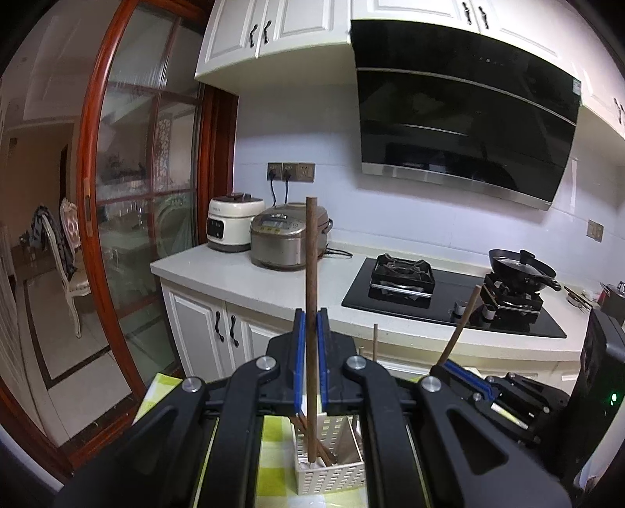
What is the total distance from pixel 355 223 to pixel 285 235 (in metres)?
0.424

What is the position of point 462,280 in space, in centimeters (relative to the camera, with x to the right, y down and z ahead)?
(60.5, 9.2, 83.2)

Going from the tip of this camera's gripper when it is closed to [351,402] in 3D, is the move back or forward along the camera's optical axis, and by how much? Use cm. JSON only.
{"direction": "back", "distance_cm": 6.6}

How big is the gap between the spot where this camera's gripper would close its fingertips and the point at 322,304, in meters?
0.526

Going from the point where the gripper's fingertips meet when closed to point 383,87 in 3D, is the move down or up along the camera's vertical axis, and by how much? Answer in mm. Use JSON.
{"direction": "up", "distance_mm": 614}

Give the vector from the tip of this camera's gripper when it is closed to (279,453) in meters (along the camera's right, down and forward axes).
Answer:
(-0.055, 0.299, 0.177)

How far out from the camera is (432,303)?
0.661 metres

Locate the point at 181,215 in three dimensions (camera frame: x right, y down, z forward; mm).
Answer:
(-702, -224, 1158)

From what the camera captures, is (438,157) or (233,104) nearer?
(438,157)

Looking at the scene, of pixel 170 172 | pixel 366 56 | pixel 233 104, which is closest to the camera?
pixel 366 56

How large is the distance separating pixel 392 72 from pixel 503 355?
2.989 feet

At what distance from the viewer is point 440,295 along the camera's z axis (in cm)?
71.0

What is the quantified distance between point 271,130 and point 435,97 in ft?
2.677

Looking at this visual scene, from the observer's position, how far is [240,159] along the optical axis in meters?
1.218

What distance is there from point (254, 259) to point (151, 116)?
83.8 centimetres

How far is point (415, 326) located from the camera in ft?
1.814

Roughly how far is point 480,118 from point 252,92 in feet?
3.654

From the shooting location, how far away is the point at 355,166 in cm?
102.4

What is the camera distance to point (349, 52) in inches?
24.01

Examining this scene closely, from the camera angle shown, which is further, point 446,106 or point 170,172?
point 170,172

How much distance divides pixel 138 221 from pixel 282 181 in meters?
0.732

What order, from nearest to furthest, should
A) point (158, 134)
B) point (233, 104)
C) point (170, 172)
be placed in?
point (158, 134)
point (170, 172)
point (233, 104)

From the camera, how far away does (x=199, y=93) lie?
98.7 centimetres

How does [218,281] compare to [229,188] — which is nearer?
[218,281]

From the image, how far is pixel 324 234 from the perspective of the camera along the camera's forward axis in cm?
94.6

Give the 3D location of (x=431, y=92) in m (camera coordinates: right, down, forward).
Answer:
(0.402, -0.553, 0.596)

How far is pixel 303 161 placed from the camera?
1.102 metres
